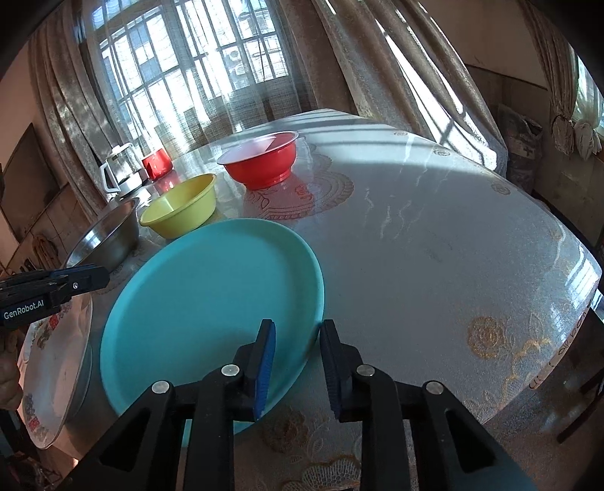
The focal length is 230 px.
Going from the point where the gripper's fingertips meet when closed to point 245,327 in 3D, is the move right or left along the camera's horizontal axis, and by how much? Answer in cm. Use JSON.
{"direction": "left", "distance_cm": 3.4}

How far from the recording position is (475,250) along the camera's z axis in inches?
5.58

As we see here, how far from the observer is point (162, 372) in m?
0.129

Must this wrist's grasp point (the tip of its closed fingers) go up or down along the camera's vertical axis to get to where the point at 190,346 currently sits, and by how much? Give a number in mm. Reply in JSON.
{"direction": "down", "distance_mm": 20}

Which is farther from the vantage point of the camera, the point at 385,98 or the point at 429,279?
the point at 385,98

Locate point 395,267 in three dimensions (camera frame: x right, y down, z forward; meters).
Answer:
(0.068, 0.003, 0.152)

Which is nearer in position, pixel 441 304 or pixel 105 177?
pixel 441 304

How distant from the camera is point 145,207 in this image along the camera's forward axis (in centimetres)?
42.4

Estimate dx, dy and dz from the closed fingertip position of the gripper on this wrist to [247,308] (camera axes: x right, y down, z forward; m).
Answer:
(-0.035, -0.006, 0.025)

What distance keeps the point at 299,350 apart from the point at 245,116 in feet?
3.773

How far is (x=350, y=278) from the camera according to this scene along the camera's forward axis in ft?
0.510

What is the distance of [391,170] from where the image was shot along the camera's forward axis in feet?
0.840

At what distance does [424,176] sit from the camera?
232 mm

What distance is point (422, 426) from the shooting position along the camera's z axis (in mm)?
52

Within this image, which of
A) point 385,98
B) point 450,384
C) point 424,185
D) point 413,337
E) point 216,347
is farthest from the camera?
point 385,98

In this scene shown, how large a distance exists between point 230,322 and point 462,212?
0.725ft

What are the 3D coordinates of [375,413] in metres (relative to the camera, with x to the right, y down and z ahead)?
(0.023, 0.043, 0.054)

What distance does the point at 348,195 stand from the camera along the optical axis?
0.234 m

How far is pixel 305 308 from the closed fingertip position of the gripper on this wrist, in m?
0.013

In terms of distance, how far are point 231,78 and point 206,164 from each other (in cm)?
70.0

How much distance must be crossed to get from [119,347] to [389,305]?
0.217 metres

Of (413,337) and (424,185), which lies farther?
(424,185)

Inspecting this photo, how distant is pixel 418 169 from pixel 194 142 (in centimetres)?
114.6

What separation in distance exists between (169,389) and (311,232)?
0.550 feet

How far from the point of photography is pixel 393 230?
17.9 centimetres

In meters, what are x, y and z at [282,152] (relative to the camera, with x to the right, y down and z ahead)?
(-0.017, -0.136, 0.259)

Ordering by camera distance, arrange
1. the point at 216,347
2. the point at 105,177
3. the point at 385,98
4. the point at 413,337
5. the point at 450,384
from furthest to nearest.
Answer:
the point at 385,98, the point at 105,177, the point at 216,347, the point at 413,337, the point at 450,384
